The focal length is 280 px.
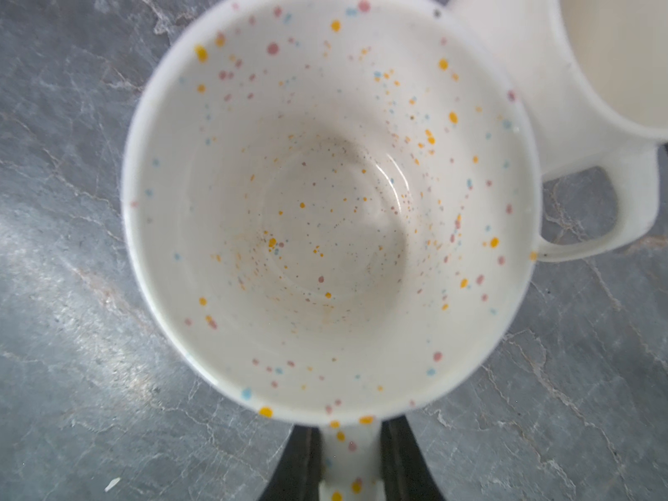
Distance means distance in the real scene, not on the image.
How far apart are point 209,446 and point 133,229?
0.484ft

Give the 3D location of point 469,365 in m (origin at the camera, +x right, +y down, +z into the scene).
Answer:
(0.032, 0.025, 0.064)

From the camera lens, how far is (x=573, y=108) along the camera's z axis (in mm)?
76

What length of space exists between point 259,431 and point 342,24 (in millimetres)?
179

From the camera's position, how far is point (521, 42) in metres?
0.077

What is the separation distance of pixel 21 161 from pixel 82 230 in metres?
0.037

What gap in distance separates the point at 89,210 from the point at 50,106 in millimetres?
46

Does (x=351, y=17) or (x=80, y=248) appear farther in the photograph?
(x=80, y=248)

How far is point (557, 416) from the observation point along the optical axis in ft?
0.608

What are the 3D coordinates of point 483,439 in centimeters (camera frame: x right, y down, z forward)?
(9.9, 11.7, 18.0)

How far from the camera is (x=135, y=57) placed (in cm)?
13.8

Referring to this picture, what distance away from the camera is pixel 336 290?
0.138 m

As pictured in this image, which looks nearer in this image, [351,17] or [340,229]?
[351,17]

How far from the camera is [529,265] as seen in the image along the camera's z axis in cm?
6.2

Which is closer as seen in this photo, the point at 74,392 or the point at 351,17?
the point at 351,17

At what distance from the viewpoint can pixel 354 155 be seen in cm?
13.0

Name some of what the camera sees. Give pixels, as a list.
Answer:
- plain white mug [652,56]

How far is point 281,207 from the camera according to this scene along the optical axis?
13.4 cm
